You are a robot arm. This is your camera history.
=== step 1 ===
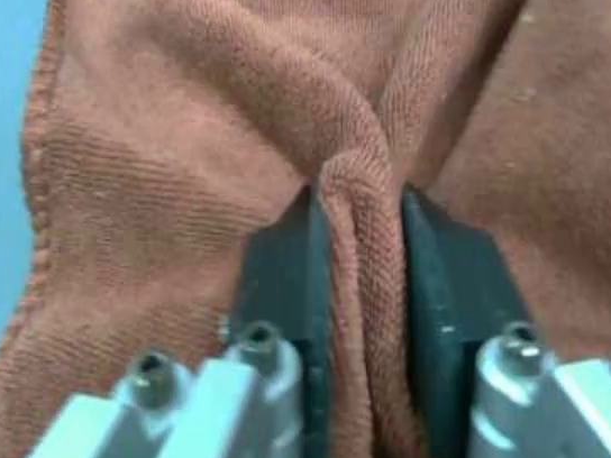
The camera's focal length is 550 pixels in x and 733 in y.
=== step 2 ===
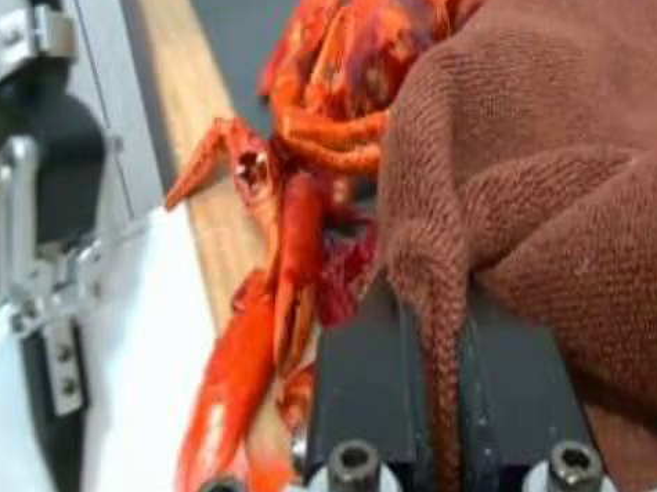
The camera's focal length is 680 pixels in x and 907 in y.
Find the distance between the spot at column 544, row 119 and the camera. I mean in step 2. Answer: 146 mm.
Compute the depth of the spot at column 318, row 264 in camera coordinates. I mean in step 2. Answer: 170 mm.
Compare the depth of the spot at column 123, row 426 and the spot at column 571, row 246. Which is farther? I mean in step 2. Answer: The spot at column 123, row 426.
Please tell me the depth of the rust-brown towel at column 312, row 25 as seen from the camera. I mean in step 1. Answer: 142 mm.
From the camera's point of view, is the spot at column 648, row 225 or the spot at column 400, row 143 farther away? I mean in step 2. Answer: The spot at column 400, row 143.
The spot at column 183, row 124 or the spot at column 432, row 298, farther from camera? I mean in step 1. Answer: The spot at column 183, row 124.
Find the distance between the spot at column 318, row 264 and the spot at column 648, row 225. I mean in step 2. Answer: 83 mm.
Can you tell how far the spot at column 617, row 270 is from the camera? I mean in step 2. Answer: 112 mm.
